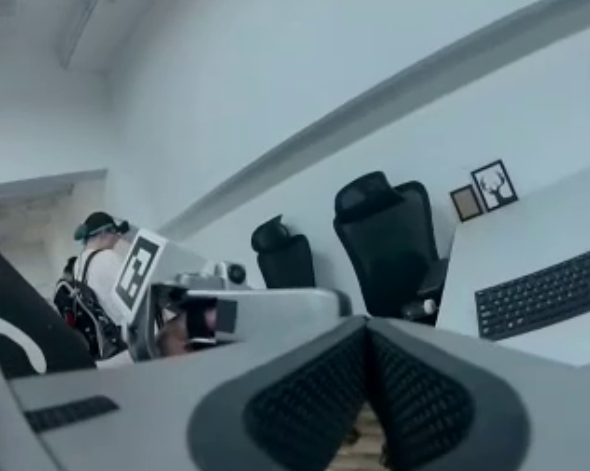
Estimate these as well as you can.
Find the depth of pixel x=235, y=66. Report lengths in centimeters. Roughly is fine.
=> Its depth is about 139 centimeters.
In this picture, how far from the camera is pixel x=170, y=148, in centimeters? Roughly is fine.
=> Estimated at 188 centimeters.
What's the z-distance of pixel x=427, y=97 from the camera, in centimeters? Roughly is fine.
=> It's about 102 centimeters away.
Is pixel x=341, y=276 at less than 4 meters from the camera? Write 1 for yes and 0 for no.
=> 1
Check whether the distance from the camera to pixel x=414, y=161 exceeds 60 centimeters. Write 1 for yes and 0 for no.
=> 1
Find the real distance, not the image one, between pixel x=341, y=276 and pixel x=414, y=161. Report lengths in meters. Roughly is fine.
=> Looks like 0.75 meters.
